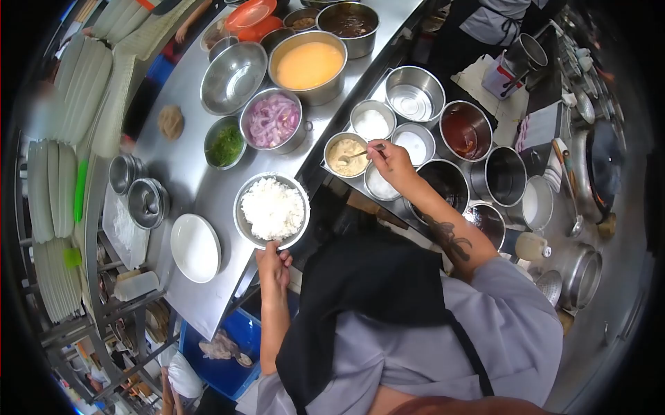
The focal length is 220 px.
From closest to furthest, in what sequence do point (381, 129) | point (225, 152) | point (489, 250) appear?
point (489, 250) < point (225, 152) < point (381, 129)

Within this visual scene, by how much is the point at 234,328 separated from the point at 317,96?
1691 millimetres

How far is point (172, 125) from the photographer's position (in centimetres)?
57.0

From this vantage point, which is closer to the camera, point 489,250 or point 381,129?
point 489,250

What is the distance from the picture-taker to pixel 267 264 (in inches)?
16.11

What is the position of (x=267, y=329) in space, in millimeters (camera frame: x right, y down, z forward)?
(-141, 268, 382)

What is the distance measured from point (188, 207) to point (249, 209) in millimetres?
328

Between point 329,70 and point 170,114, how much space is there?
0.590 meters

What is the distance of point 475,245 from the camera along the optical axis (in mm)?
345

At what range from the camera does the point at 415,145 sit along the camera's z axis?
586 millimetres

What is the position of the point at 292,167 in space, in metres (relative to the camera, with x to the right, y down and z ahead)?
(-0.110, -0.097, 0.568)

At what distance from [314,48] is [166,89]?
69.0cm

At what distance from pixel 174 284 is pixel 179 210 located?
0.311m

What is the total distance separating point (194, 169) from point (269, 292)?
47.9 centimetres

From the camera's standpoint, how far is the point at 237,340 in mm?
1421

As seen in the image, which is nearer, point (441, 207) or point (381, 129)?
point (441, 207)

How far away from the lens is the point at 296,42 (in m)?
0.449

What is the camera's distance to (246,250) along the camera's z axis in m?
0.591

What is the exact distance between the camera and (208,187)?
0.586 m

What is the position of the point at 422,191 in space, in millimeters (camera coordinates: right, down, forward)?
(171, -22, 386)

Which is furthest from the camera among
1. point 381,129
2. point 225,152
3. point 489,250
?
point 381,129

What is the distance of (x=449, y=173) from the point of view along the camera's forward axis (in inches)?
22.83

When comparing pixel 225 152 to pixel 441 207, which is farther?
pixel 225 152
